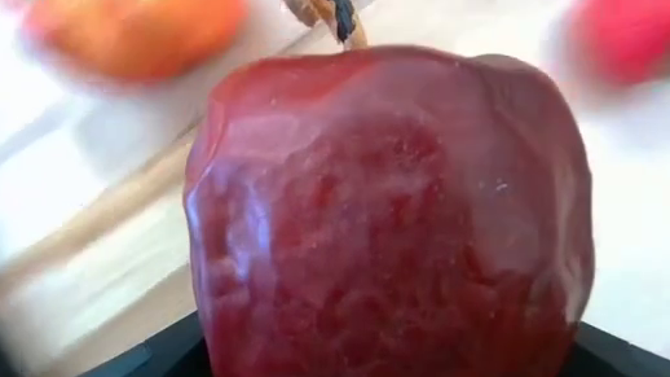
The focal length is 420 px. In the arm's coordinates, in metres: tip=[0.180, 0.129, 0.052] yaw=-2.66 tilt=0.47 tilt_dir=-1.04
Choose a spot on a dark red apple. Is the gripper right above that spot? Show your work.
Dark red apple: at (389, 245)
Where the gripper would land: (373, 309)
Error right in the picture ≈ -0.001 m
Error up in the picture ≈ 0.011 m
Picture right, in the arm's axes = (cos(yaw), sin(yaw)) = (cos(-2.66), sin(-2.66)) = (-0.886, -0.463)
Picture up, in the arm's axes = (-sin(yaw), cos(yaw)) = (0.463, -0.886)
Move = error right × picture right + error up × picture up = -0.001 × (-0.886, -0.463) + 0.011 × (0.463, -0.886) = (0.006, -0.009) m
Target = tip + move = (0.180, 0.129) + (0.006, -0.009) = (0.186, 0.120) m
Length of the move = √(0.006² + (-0.009)²) = 0.011 m
Lined up (within 0.02 m)? 0.011 < 0.02, so yes
